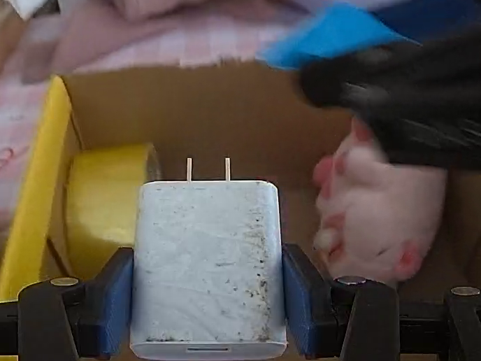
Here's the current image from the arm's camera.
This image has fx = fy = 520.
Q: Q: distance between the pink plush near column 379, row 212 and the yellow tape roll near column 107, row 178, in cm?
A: 14.6cm
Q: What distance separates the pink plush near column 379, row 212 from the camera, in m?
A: 0.264m
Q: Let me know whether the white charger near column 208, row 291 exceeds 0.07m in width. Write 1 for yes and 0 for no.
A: 0
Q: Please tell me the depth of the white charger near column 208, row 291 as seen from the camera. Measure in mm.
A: 130mm
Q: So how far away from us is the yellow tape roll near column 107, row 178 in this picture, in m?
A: 0.275m
